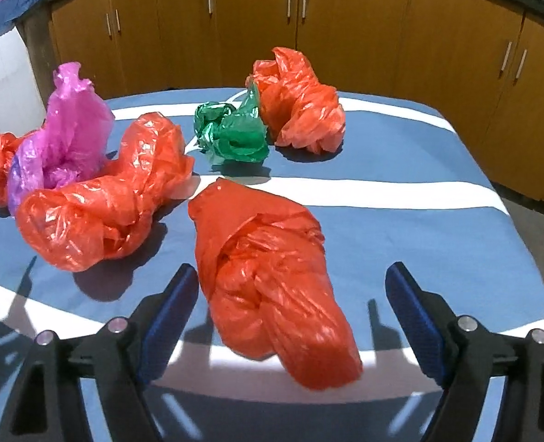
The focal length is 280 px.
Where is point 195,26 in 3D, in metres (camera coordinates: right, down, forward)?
(-0.361, -0.853, 1.011)

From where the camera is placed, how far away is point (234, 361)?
0.129 m

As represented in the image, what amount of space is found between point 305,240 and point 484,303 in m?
0.129

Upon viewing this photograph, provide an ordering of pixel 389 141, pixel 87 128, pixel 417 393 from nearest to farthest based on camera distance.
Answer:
1. pixel 417 393
2. pixel 87 128
3. pixel 389 141

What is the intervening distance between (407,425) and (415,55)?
3.137 feet

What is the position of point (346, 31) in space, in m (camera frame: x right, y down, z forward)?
(0.239, -0.629, 0.760)

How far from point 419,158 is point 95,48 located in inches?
50.89

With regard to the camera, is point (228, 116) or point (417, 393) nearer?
point (417, 393)

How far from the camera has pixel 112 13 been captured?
825mm

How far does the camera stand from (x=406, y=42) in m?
0.688

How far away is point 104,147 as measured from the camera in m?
0.190

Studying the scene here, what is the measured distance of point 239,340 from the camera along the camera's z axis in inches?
4.29

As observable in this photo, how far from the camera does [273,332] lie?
0.094 meters

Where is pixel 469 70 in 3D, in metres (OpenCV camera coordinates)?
(0.620, -0.463, 0.634)

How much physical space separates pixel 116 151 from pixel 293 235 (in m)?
0.229

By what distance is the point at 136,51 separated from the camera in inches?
41.29

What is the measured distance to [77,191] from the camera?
4.96 inches

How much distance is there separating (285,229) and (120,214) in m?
0.093

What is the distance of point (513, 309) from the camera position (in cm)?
12.8

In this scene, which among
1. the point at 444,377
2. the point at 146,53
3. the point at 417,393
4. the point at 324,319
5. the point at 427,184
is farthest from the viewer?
the point at 146,53

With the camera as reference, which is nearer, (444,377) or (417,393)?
(444,377)

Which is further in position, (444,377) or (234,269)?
(234,269)

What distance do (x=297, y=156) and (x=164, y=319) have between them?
0.604ft
